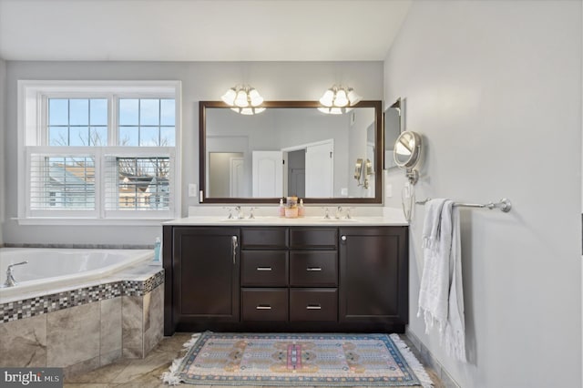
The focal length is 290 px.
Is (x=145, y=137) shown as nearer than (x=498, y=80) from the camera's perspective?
No

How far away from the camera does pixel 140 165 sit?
2.81m

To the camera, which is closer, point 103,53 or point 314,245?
point 314,245

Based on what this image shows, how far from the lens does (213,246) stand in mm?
2182

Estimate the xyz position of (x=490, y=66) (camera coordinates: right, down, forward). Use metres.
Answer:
(0.82, -0.53, 1.21)

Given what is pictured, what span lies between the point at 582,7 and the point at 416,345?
6.42 feet

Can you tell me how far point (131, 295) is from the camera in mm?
1860

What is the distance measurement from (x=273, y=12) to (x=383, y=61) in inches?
46.1

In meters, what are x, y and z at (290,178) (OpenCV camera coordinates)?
(-0.01, -0.14, 2.73)

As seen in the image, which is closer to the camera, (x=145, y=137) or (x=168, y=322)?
(x=168, y=322)

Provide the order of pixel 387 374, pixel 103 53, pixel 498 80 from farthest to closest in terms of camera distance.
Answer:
pixel 103 53
pixel 387 374
pixel 498 80

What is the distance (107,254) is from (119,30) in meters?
1.85

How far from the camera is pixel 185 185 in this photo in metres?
2.76

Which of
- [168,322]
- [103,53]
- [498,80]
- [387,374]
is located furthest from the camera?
[103,53]

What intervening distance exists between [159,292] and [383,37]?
2.61 m

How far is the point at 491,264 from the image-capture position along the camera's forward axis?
3.98ft

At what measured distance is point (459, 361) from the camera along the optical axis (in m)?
1.47

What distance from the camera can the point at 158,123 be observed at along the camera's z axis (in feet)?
9.38

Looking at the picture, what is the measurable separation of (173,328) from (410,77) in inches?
98.6

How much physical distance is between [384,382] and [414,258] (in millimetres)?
822

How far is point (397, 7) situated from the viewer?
2037 mm

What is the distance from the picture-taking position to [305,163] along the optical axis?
108 inches

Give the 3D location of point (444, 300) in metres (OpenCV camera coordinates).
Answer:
(0.71, 0.49, 1.35)
